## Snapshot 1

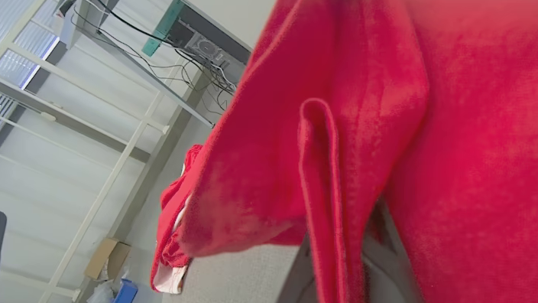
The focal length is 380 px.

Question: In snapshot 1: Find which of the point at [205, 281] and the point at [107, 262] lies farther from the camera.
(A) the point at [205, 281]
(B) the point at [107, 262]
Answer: (B)

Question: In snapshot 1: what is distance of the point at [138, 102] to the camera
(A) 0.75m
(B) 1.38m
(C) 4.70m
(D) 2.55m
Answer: (D)

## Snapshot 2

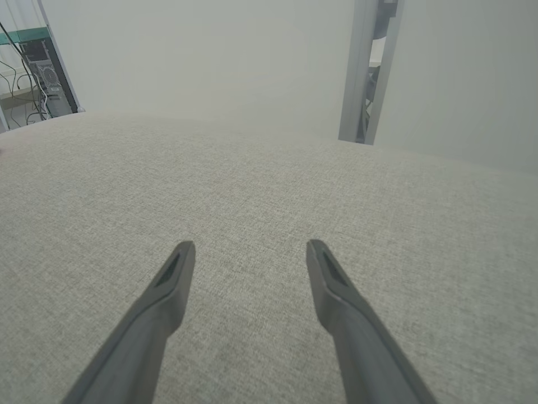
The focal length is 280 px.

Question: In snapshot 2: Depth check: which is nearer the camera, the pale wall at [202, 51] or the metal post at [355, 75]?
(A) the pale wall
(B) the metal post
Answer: (B)

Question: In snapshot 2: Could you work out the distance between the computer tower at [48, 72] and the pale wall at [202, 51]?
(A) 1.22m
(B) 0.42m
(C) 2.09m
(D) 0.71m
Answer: (A)

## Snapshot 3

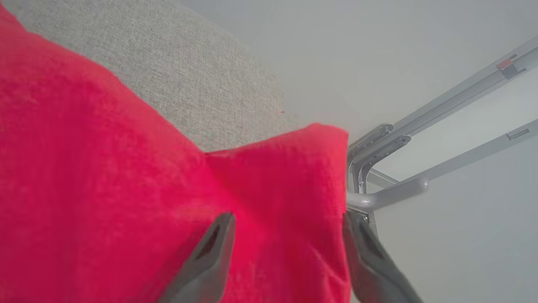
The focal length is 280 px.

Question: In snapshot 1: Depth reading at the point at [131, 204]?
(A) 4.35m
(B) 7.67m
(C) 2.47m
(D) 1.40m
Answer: (C)

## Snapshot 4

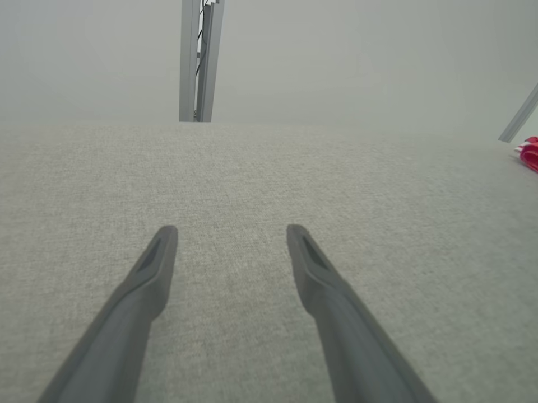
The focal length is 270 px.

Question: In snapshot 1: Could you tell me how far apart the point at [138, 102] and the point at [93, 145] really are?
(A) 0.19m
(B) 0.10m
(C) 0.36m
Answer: (C)

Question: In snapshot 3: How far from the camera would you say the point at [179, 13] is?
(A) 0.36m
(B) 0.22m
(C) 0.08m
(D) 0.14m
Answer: (B)

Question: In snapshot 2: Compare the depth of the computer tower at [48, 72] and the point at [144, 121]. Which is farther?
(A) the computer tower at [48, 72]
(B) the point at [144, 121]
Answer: (A)

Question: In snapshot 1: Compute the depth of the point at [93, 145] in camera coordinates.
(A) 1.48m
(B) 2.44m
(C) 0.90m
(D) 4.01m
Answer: (B)

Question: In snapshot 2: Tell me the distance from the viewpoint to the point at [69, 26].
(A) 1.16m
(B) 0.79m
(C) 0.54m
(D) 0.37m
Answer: (B)

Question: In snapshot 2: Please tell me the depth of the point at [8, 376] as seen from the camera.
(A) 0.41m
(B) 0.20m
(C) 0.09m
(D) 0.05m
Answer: (C)

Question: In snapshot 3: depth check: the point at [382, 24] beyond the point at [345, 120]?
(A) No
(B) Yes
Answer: (A)

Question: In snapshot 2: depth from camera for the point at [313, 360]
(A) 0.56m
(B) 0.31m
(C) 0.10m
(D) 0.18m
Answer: (C)

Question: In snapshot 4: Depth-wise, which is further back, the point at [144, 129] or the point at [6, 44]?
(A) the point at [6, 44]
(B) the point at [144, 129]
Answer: (A)

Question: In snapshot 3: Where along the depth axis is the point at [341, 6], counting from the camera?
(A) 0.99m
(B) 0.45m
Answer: (B)

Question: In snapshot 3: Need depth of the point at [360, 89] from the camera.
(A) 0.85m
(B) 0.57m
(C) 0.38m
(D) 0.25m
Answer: (B)

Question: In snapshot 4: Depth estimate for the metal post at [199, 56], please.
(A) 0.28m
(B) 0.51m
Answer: (B)

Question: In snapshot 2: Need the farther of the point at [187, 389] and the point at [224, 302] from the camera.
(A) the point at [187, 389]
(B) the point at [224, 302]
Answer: (B)

